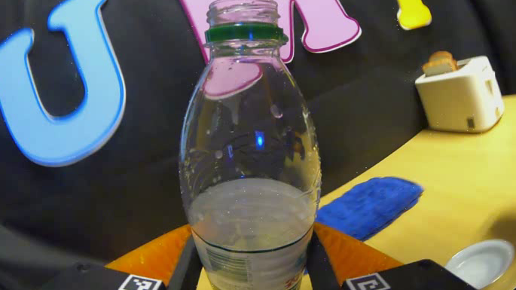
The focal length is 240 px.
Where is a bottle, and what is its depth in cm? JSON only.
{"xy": [248, 140], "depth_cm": 8.4}
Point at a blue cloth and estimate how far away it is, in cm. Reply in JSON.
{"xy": [379, 199], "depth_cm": 37.3}
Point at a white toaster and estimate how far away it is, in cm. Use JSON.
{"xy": [459, 93], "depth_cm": 39.8}
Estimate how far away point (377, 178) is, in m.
0.44
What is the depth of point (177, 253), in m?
0.10
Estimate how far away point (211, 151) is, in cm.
8.7
